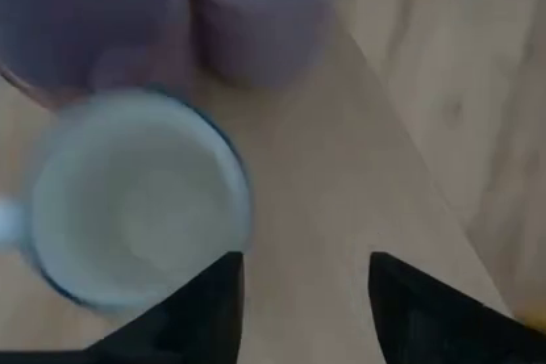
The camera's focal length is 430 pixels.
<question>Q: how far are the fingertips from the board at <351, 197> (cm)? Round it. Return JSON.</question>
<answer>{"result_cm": 17}</answer>
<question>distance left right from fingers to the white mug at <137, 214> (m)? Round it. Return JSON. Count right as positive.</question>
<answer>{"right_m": -0.06}</answer>
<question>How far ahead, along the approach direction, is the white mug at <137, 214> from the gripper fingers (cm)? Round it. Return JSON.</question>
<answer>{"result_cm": 5}</answer>
